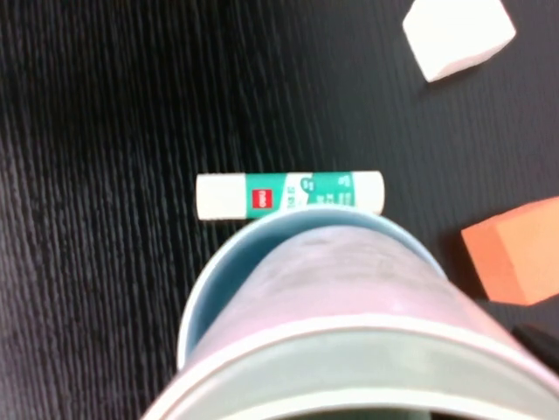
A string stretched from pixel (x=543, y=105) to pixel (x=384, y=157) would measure 3.7 inches.
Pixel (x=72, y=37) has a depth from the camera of 10.6 inches.
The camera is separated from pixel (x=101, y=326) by 10.0 inches.
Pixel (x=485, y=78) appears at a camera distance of 11.4 inches.
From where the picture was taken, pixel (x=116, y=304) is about 10.1 inches away.
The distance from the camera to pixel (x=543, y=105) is 11.5 inches.
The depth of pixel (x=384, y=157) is 11.1 inches.
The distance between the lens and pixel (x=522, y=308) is 10.7 inches.
